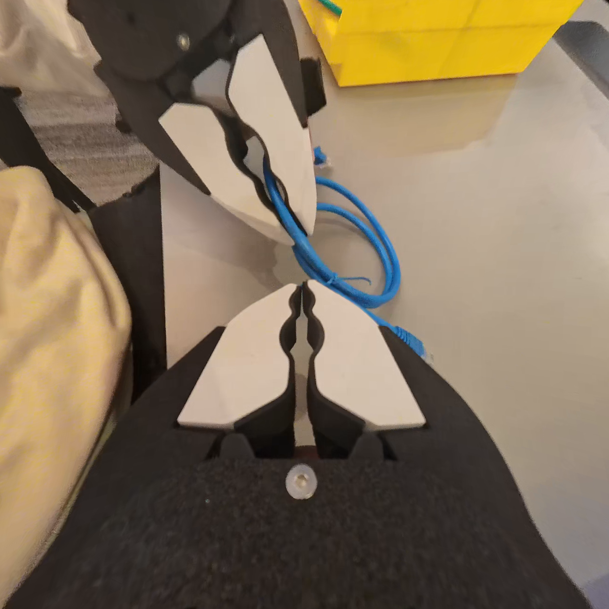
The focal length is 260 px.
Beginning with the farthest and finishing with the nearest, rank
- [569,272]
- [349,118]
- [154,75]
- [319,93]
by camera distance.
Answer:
1. [349,118]
2. [569,272]
3. [319,93]
4. [154,75]

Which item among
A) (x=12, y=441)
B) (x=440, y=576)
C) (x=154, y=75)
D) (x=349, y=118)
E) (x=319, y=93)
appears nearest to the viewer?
(x=440, y=576)

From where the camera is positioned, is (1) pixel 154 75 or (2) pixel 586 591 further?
(2) pixel 586 591

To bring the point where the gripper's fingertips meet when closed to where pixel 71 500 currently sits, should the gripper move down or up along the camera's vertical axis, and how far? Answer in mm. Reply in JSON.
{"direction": "down", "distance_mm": 150}

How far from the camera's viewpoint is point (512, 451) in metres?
0.18

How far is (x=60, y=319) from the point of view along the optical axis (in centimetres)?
20.1

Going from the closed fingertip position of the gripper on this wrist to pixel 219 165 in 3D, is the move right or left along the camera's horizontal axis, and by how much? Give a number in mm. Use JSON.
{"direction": "left", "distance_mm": 44}

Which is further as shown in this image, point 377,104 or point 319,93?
point 377,104

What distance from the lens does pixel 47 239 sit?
22.2 cm

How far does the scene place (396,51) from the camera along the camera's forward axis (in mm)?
283

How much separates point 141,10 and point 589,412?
0.36m

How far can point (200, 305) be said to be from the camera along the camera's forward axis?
199 millimetres

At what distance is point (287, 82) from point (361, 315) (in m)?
0.12

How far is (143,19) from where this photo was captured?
4.33 inches

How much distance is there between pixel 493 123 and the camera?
1.014 ft

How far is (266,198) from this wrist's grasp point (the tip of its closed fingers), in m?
0.06

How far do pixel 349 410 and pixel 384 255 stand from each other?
0.18 metres

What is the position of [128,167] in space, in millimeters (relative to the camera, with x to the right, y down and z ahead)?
(-739, -575, 1073)

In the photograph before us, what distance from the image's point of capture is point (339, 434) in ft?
0.23

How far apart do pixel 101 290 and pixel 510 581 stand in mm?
289

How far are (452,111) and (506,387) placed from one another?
32.1 centimetres

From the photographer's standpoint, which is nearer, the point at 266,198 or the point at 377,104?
the point at 266,198

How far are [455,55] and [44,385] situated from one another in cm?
52.3

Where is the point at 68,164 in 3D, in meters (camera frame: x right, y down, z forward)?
(-0.975, -0.578, 1.055)

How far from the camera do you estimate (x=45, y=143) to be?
108.4cm

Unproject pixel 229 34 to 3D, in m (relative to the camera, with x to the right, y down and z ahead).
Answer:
(-0.035, -0.126, 0.119)

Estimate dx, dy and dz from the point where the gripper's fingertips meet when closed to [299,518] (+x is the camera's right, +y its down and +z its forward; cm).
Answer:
(0.0, 4.7, -9.9)
